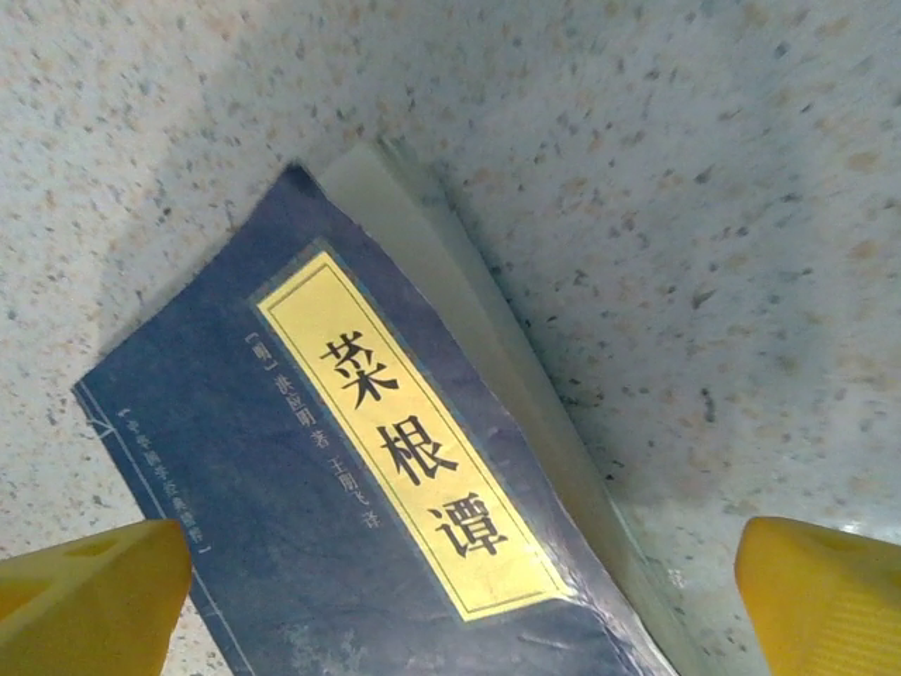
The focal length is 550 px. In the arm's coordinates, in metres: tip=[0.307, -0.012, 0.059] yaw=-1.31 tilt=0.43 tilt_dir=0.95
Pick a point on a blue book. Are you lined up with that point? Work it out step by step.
Blue book: at (380, 528)
Going straight down, the gripper lands at: (493, 491)
Gap right in the picture ~ -0.030 m
Gap up in the picture ~ -0.016 m
Picture right, in the arm's axes = (cos(yaw), sin(yaw)) = (cos(-1.31), sin(-1.31)) = (0.258, -0.966)
Picture up, in the arm's axes = (-sin(yaw), cos(yaw)) = (0.966, 0.258)
Move = gap right * picture right + gap up * picture up = -0.030 * (0.258, -0.966) + (-0.016) * (0.966, 0.258) = (-0.023, 0.025) m
Goal = tip + move = (0.307, -0.012) + (-0.023, 0.025) = (0.284, 0.013) m
Distance to move = sqrt((-0.023)**2 + 0.025**2) = 0.034 m
Lined up (within 0.02 m)? 0.034 >= 0.02, so no
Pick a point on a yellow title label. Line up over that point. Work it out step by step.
Yellow title label: at (483, 552)
Going straight down, the gripper lands at: (493, 491)
Gap right in the picture ~ -0.004 m
Gap up in the picture ~ -0.018 m
Picture right, in the arm's axes = (cos(yaw), sin(yaw)) = (cos(-1.31), sin(-1.31)) = (0.258, -0.966)
Picture up, in the arm's axes = (-sin(yaw), cos(yaw)) = (0.966, 0.258)
Move = gap right * picture right + gap up * picture up = -0.004 * (0.258, -0.966) + (-0.018) * (0.966, 0.258) = (-0.018, -0.001) m
Goal = tip + move = (0.307, -0.012) + (-0.018, -0.001) = (0.289, -0.013) m
Distance to move = sqrt((-0.018)**2 + (-0.001)**2) = 0.018 m
Lined up already (within 0.02 m)? 0.018 < 0.02, so yes
